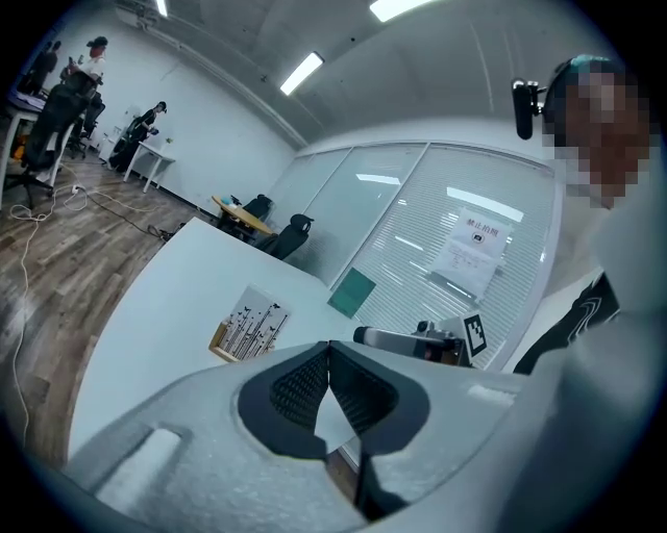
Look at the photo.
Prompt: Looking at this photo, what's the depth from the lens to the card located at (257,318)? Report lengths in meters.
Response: Approx. 0.251 meters.

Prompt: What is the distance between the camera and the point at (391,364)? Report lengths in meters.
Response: Approx. 0.069 meters.

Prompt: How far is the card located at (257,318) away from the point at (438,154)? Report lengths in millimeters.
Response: Approx. 1754 millimeters.

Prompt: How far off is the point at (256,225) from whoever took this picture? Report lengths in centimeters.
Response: Approx. 196.3 centimeters.

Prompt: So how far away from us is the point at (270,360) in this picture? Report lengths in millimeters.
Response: Approx. 72 millimeters.

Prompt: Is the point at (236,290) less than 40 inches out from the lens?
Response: Yes.

